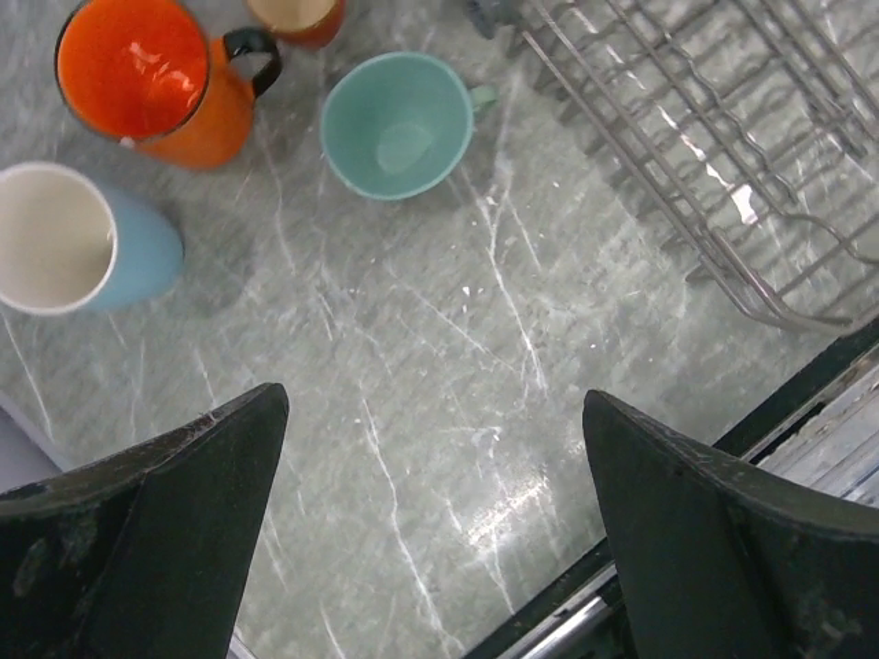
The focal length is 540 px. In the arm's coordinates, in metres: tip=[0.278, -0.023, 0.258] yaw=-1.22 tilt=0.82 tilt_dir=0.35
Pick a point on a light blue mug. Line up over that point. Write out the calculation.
Light blue mug: at (84, 246)
Spot straight below the gripper: (446, 341)
Gap right in the image ≈ -0.256 m
Gap up in the image ≈ 0.069 m
Image right, in the arm's axes = (cos(yaw), sin(yaw)) = (cos(-1.22), sin(-1.22)) = (0.344, -0.939)
Image up, in the arm's axes = (-sin(yaw), cos(yaw)) = (0.939, 0.344)
Move = gap right × image right + gap up × image up = -0.256 × (0.344, -0.939) + 0.069 × (0.939, 0.344) = (-0.023, 0.264) m
New position = tip + move = (0.278, -0.023) + (-0.023, 0.264) = (0.255, 0.241) m
Distance to move = √((-0.023)² + 0.264²) = 0.265 m
Lined up already (within 0.02 m)? 0.265 ≥ 0.02, so no
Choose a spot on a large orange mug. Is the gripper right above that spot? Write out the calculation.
Large orange mug: at (154, 85)
Spot straight below the gripper: (446, 341)
Gap right in the image ≈ -0.204 m
Gap up in the image ≈ 0.181 m
Image right, in the arm's axes = (cos(yaw), sin(yaw)) = (cos(-1.22), sin(-1.22)) = (0.344, -0.939)
Image up, in the arm's axes = (-sin(yaw), cos(yaw)) = (0.939, 0.344)
Move = gap right × image right + gap up × image up = -0.204 × (0.344, -0.939) + 0.181 × (0.939, 0.344) = (0.100, 0.254) m
New position = tip + move = (0.278, -0.023) + (0.100, 0.254) = (0.378, 0.231) m
Distance to move = √(0.100² + 0.254²) = 0.273 m
Lined up (within 0.02 m)? 0.273 ≥ 0.02, so no
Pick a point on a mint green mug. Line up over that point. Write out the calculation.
Mint green mug: at (398, 116)
Spot straight below the gripper: (446, 341)
Gap right in the image ≈ -0.033 m
Gap up in the image ≈ 0.160 m
Image right, in the arm's axes = (cos(yaw), sin(yaw)) = (cos(-1.22), sin(-1.22)) = (0.344, -0.939)
Image up, in the arm's axes = (-sin(yaw), cos(yaw)) = (0.939, 0.344)
Move = gap right × image right + gap up × image up = -0.033 × (0.344, -0.939) + 0.160 × (0.939, 0.344) = (0.139, 0.086) m
New position = tip + move = (0.278, -0.023) + (0.139, 0.086) = (0.417, 0.063) m
Distance to move = √(0.139² + 0.086²) = 0.163 m
Lined up already (within 0.02 m)? 0.163 ≥ 0.02, so no
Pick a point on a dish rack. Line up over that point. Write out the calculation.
Dish rack: at (728, 113)
Spot straight below the gripper: (446, 341)
Gap right in the image ≈ 0.201 m
Gap up in the image ≈ 0.163 m
Image right, in the arm's axes = (cos(yaw), sin(yaw)) = (cos(-1.22), sin(-1.22)) = (0.344, -0.939)
Image up, in the arm's axes = (-sin(yaw), cos(yaw)) = (0.939, 0.344)
Move = gap right × image right + gap up × image up = 0.201 × (0.344, -0.939) + 0.163 × (0.939, 0.344) = (0.222, -0.133) m
New position = tip + move = (0.278, -0.023) + (0.222, -0.133) = (0.500, -0.156) m
Distance to move = √(0.222² + (-0.133)²) = 0.259 m
Lined up already (within 0.02 m)? 0.259 ≥ 0.02, so no
